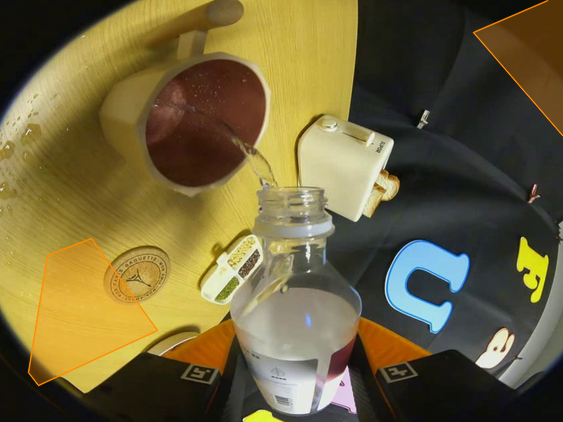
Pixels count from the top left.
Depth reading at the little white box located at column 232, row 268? 392 millimetres
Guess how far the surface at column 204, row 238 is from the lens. 316 millimetres
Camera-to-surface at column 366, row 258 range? 615 millimetres
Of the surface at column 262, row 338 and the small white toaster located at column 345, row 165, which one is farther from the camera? the small white toaster located at column 345, row 165
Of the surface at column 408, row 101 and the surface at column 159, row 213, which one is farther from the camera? the surface at column 408, row 101
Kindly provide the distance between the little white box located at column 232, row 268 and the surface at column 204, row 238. 111 millimetres
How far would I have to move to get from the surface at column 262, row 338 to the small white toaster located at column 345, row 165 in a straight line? 344 millimetres
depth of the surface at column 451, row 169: 732 millimetres
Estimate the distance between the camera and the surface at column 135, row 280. 213 millimetres
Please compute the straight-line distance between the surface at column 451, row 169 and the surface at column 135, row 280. 1096 millimetres
